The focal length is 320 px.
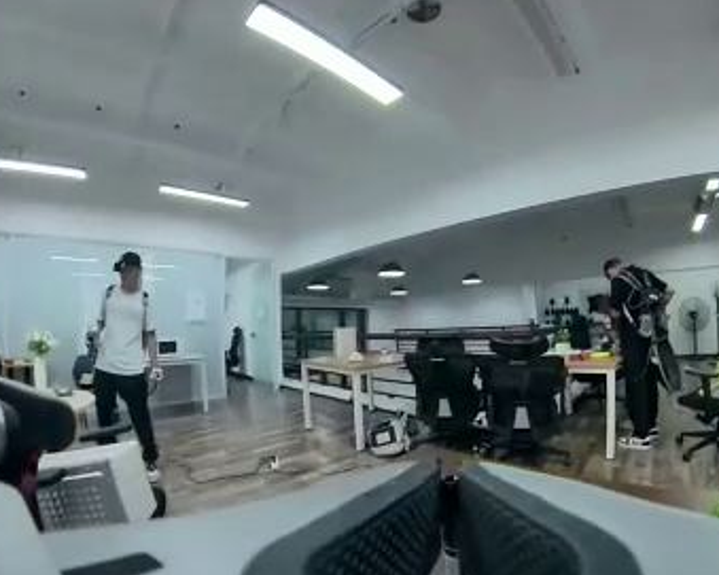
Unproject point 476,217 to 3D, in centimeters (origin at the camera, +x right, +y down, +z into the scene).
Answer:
(114.6, -72.3, 303.3)

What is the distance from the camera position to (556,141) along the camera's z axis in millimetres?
2381

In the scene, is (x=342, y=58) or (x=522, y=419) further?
(x=342, y=58)

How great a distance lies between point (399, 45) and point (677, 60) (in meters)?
2.461

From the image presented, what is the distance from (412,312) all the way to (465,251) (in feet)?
4.427

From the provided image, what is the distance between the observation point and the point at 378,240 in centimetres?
415.6

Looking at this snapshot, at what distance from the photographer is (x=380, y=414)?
3.646 metres

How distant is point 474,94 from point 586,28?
1.373 m

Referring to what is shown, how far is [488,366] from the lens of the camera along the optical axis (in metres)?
1.792

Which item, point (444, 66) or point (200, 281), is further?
point (200, 281)

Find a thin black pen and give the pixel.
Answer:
(450,567)

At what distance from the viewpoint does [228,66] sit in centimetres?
308.6

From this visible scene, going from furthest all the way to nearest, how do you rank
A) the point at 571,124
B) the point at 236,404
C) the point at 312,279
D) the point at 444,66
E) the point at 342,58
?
1. the point at 312,279
2. the point at 236,404
3. the point at 444,66
4. the point at 571,124
5. the point at 342,58

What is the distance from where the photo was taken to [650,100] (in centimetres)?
171.4

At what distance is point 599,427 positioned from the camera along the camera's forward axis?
2.315 m

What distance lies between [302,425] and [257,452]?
858 millimetres

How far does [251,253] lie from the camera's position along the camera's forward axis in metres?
5.772

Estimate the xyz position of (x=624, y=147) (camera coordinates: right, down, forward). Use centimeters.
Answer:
(206.5, -120.4, 190.7)
